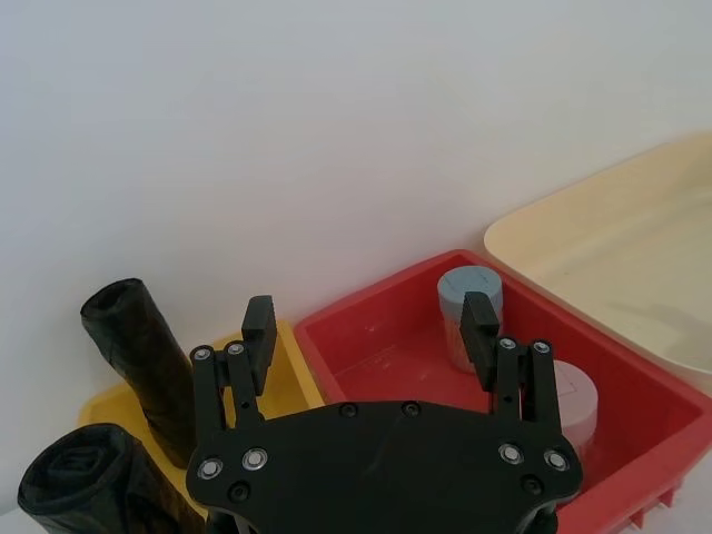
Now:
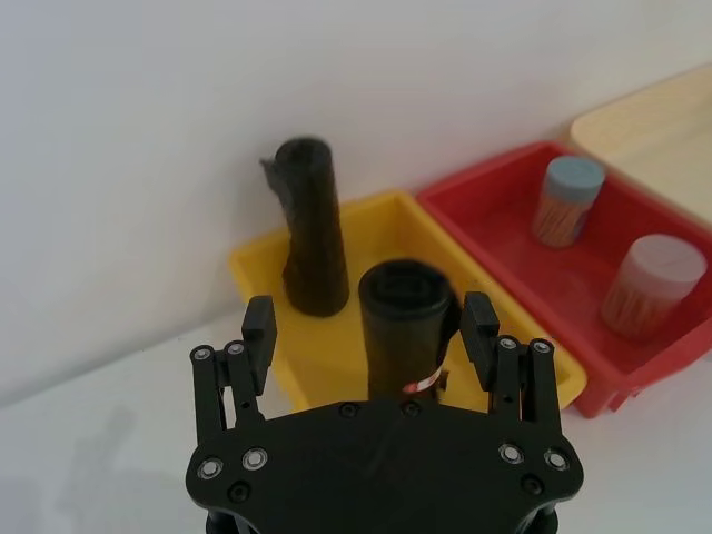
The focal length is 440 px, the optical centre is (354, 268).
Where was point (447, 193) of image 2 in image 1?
[333, 320]
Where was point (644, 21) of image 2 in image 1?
[542, 116]
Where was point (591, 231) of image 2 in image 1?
hidden
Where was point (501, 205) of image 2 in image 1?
[418, 326]
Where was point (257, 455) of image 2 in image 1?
on the gripper
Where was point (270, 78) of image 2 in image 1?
[73, 230]
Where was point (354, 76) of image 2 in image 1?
[176, 216]
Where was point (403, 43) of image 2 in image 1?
[226, 178]
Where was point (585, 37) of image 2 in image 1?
[469, 140]
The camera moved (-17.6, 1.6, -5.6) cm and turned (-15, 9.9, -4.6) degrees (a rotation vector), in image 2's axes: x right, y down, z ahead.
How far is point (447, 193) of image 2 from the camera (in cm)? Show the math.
Match in image 1: (333, 320)
Lens distortion: small
With the camera's turn undone = (333, 320) rotated by (15, -9.9, 4.6) degrees = (255, 199)
Parallax in x = 255 - 447 = -192 px
Pixels from centre = 255 - 354 = -99 px
Depth = (focal length · move right - pixels from centre · move ahead) / parallax = (440 · (-17.6) - (-99) · (-5.6)) / (-192) = (-7744 - 554.4) / (-192) = -8298.4 / (-192) = 43.2 cm
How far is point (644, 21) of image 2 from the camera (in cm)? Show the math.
Match in image 1: (542, 116)
Lens distortion: small
With the camera's turn undone = (542, 116) rotated by (15, -9.9, 4.6) degrees = (492, 0)
Parallax in x = 492 - 644 = -152 px
Pixels from centre = 492 - 354 = 138 px
Depth = (focal length · move right - pixels from centre · move ahead) / parallax = (440 · (-17.6) - 138 · (-5.6)) / (-152) = (-7744 - (-772.8)) / (-152) = -6971.2 / (-152) = 45.9 cm
